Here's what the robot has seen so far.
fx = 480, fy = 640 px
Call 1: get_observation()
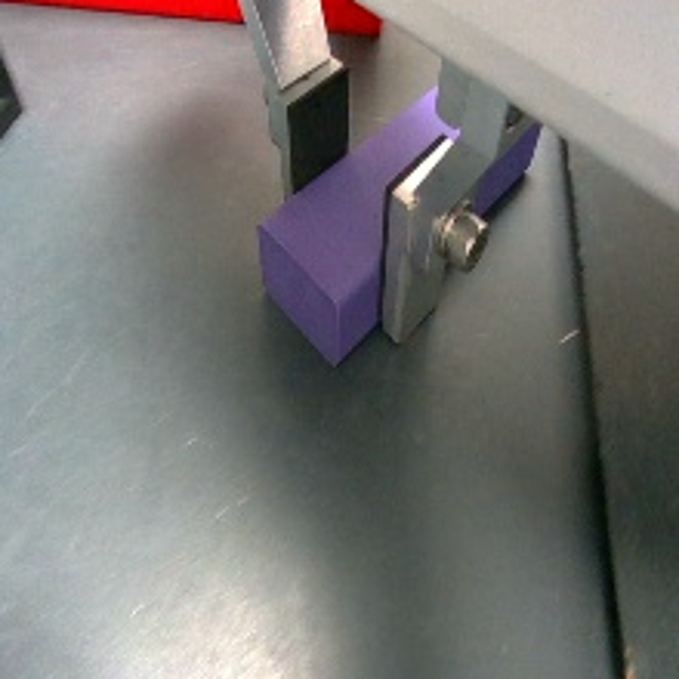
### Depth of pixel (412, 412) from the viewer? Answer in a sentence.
The depth of pixel (412, 412) is 0.128 metres.

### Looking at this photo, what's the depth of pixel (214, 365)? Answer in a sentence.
Along the camera's viewing axis, pixel (214, 365) is 0.134 metres out.

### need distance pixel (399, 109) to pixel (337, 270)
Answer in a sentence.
The straight-line distance between pixel (399, 109) and pixel (337, 270) is 0.084 metres.

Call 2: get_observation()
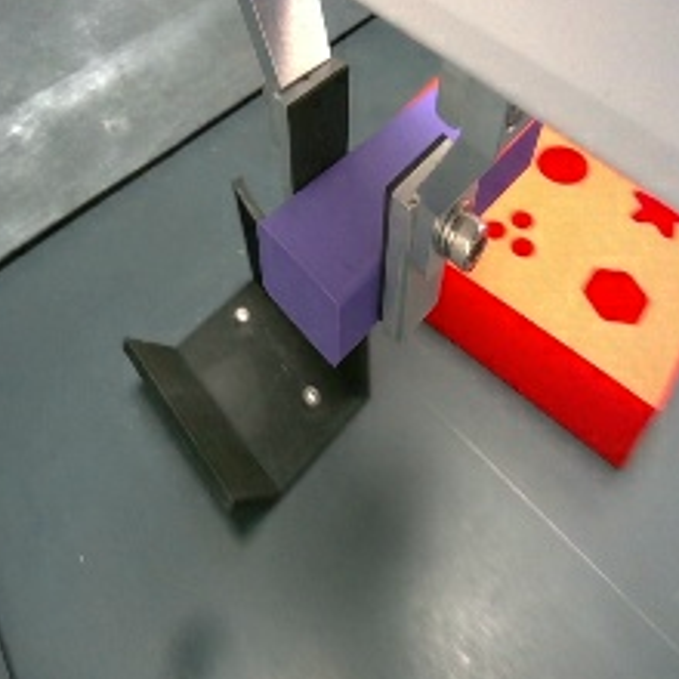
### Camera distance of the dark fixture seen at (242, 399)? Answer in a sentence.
The dark fixture seen at (242, 399) is at a depth of 0.314 metres.

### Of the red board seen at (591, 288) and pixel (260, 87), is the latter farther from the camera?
yes

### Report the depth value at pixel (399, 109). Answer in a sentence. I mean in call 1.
The estimated depth of pixel (399, 109) from the camera is 0.195 metres.

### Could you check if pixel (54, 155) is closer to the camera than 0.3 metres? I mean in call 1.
yes

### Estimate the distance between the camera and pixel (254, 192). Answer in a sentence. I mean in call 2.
Pixel (254, 192) has a depth from the camera of 0.430 metres.

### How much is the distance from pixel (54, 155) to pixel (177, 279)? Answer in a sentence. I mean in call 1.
A straight line from pixel (54, 155) to pixel (177, 279) would be 0.071 metres long.

